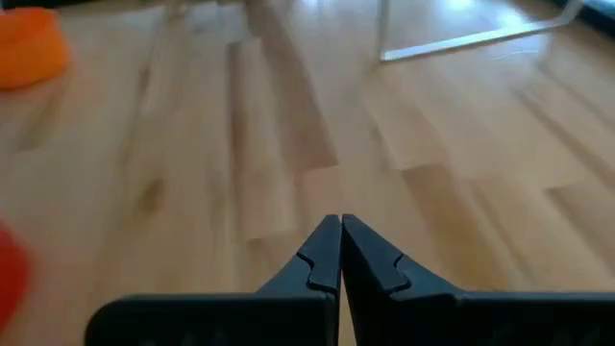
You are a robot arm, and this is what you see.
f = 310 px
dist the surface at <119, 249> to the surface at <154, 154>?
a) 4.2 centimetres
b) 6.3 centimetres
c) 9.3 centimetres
c
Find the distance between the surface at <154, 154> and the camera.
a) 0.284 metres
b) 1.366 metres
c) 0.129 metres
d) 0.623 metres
a
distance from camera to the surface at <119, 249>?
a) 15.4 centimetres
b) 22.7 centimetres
b
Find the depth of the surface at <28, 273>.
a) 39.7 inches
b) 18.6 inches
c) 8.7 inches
c
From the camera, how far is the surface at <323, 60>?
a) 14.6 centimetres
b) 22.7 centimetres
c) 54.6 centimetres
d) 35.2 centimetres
d
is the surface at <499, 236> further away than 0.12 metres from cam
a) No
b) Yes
b
